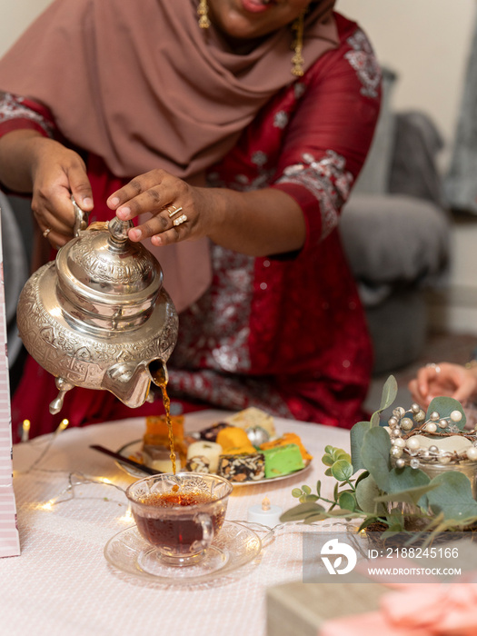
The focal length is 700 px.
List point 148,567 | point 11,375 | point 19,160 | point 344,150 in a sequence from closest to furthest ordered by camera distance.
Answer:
point 148,567 → point 19,160 → point 344,150 → point 11,375

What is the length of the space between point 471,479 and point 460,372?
1.49 ft

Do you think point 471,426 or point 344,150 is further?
point 344,150

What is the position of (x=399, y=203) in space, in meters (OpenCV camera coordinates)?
(0.71, -0.51, 3.08)

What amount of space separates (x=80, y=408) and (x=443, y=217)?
2.59 meters

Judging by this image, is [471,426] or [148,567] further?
[471,426]

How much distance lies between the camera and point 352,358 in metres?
1.59

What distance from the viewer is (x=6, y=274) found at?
148cm

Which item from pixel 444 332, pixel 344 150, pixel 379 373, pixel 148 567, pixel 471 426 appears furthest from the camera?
pixel 444 332

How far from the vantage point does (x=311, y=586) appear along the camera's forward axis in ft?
1.58

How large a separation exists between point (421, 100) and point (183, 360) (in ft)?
9.35

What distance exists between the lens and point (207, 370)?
4.90 ft

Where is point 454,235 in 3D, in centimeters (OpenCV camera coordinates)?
(119, -45, 383)

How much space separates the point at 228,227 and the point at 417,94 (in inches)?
125

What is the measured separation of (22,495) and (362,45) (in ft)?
3.42

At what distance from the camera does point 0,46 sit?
2406 mm

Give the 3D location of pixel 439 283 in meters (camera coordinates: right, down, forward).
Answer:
(1.10, -0.19, 3.82)

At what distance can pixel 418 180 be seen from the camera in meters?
3.61

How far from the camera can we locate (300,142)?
50.1 inches

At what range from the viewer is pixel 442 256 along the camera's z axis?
10.7 feet

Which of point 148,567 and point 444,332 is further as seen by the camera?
point 444,332

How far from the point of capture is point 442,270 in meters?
3.59

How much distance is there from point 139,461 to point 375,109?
83cm
